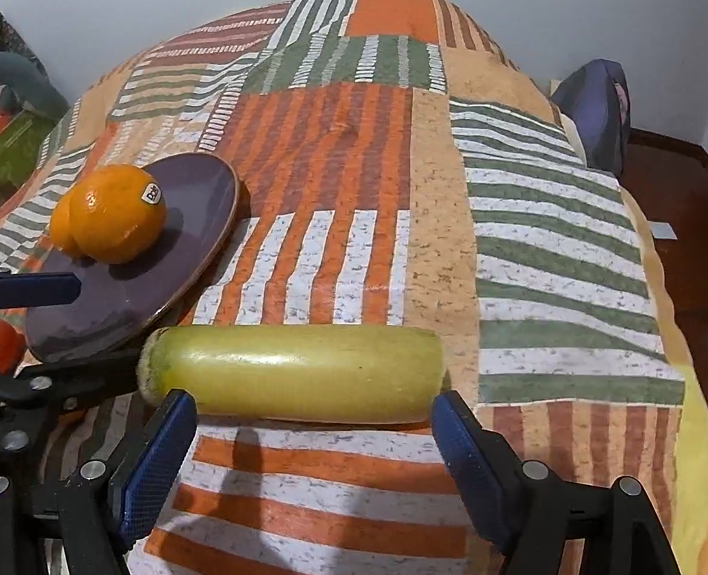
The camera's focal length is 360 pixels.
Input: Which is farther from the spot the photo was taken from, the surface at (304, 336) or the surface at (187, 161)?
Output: The surface at (187, 161).
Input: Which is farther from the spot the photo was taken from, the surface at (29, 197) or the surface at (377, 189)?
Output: The surface at (29, 197).
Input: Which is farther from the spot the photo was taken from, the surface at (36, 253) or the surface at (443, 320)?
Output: The surface at (36, 253).
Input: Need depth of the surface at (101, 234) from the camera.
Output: ~180 mm.
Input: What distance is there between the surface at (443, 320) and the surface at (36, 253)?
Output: ~354 mm.
